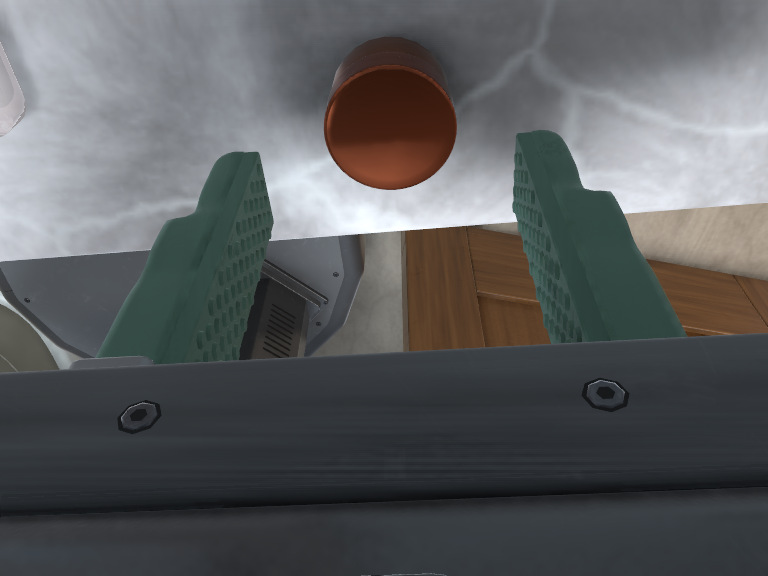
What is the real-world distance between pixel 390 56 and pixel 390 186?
3.4 centimetres

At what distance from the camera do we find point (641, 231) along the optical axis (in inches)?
48.30

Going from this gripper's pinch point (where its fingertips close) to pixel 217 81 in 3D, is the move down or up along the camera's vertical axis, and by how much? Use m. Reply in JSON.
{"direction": "up", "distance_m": 0.034}

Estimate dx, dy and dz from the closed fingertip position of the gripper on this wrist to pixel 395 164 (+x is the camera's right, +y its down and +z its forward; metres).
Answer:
(0.002, -0.007, 0.020)

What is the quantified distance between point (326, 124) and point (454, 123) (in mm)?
33

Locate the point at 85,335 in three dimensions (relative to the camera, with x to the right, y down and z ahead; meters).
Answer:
(-0.467, 0.074, 1.055)

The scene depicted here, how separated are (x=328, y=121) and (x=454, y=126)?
3.3cm

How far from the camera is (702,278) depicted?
123.6cm

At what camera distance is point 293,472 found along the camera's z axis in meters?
0.066

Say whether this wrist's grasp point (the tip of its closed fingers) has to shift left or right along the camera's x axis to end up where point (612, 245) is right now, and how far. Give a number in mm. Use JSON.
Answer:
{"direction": "right", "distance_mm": 38}

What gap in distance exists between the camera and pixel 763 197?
0.217 m

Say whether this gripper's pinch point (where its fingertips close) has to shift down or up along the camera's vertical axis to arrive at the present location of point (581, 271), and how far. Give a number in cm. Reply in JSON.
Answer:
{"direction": "down", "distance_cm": 2.3}

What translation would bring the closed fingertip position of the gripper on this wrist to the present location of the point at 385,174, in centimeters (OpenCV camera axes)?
(-0.1, -0.5, 2.2)

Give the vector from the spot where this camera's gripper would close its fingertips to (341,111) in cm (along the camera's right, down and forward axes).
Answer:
(-1.2, -1.9, 1.1)

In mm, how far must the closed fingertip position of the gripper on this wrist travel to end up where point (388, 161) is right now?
21

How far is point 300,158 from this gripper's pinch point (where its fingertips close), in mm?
57

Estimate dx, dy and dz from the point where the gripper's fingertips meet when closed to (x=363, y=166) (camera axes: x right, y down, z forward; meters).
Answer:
(-0.007, -0.007, 0.020)

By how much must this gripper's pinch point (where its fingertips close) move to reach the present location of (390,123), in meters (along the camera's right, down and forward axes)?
(0.000, -0.016, 0.013)

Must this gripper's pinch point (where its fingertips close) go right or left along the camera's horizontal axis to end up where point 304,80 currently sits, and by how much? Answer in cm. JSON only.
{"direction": "left", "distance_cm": 2.4}

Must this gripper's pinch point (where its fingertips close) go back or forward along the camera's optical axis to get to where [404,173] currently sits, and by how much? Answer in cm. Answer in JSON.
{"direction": "forward", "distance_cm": 2.2}
